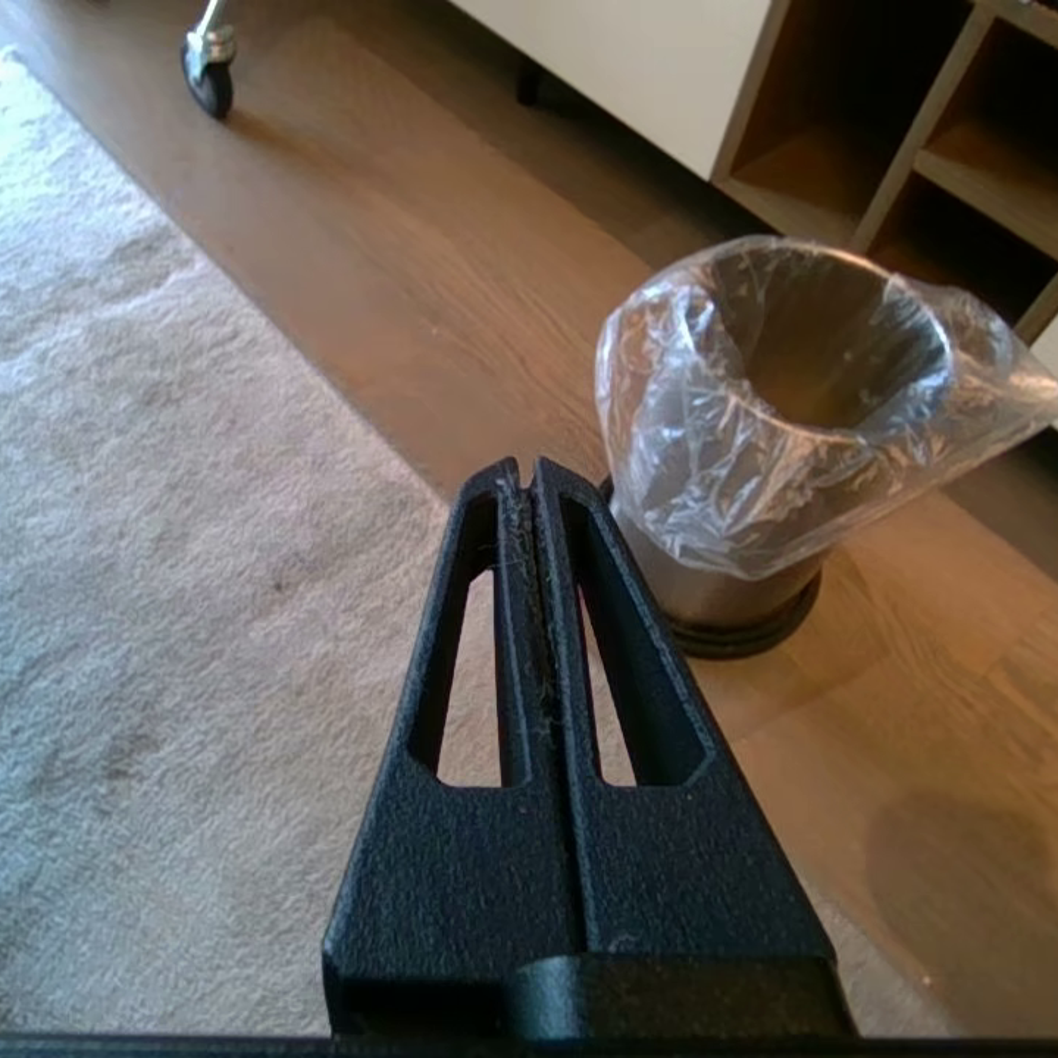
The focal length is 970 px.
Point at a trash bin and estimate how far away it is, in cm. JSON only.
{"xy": [817, 384], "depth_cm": 77.6}
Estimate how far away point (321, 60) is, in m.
1.367
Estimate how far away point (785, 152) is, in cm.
107.4
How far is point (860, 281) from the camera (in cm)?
72.4
